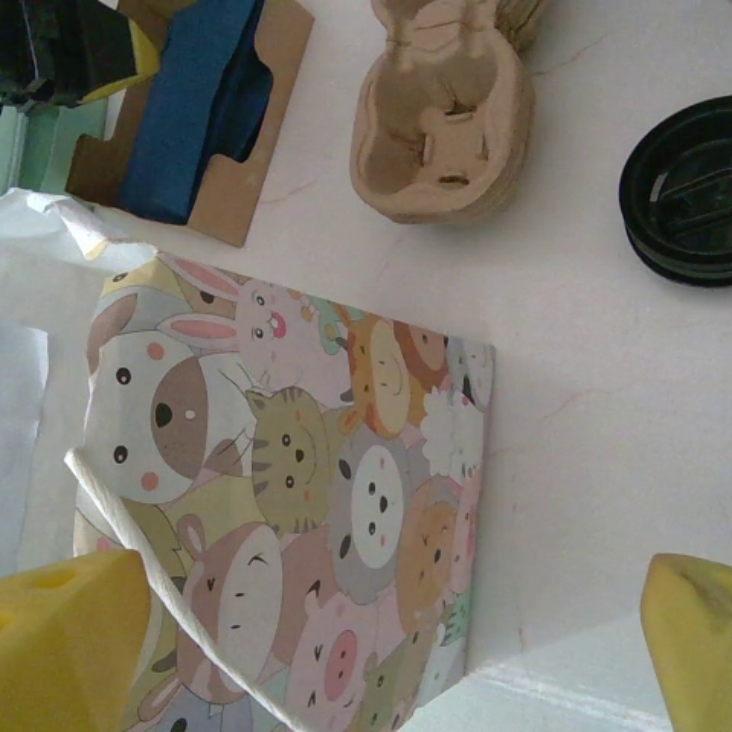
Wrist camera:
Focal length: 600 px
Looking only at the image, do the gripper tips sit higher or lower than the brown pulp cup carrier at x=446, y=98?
lower
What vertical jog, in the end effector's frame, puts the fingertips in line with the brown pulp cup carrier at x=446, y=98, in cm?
5 up
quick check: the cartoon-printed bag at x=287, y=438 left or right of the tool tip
left
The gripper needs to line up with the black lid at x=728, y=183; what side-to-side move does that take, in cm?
17 right
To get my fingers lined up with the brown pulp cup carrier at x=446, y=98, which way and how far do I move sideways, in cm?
3 right
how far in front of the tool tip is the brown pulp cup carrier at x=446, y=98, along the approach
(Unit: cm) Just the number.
34
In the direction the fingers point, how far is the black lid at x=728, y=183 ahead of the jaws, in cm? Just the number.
24
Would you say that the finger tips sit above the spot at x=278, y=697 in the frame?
yes
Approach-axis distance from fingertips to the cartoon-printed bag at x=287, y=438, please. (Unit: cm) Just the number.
11
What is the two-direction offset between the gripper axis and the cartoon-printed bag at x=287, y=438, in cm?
4 left, 5 down
